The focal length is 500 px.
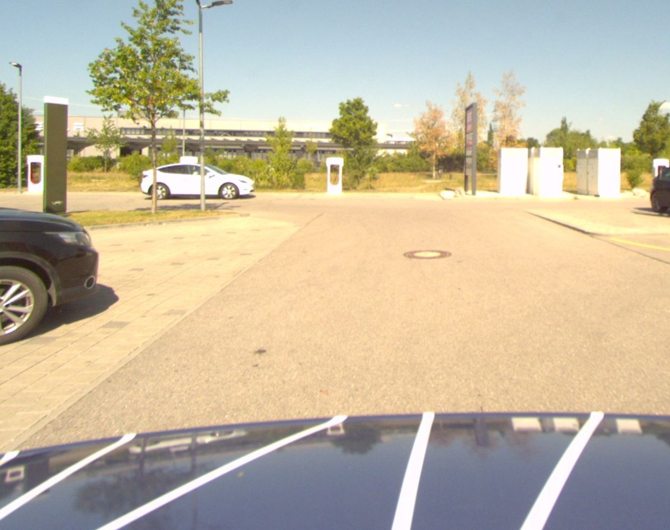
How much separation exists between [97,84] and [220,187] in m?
9.85

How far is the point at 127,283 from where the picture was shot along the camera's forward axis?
783cm

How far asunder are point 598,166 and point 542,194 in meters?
3.01

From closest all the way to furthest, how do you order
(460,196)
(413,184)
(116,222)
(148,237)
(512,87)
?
(148,237), (116,222), (460,196), (413,184), (512,87)

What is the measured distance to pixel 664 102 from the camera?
97.4ft

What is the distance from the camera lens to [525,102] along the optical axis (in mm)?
38360

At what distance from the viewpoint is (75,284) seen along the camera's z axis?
5.38 meters

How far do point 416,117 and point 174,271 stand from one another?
113 ft

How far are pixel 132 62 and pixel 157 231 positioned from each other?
14.7 ft

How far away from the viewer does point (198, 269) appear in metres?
8.66

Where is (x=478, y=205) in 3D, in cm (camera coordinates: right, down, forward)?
(546, -217, 1817)

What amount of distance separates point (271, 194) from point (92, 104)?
43.4ft

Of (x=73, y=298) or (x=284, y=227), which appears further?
(x=284, y=227)

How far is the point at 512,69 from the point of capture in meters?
37.7

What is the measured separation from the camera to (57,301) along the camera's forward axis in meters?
5.19

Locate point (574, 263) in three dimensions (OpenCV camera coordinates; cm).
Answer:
(376, 3, 742)

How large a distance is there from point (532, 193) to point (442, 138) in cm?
1775

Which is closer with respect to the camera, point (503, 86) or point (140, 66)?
point (140, 66)

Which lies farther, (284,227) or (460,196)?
(460,196)

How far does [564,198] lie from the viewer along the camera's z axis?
2115 centimetres

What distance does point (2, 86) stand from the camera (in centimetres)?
3135

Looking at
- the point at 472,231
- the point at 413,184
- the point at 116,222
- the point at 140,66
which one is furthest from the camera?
the point at 413,184

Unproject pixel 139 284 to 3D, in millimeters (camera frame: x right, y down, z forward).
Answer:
(-2608, 189, 7788)
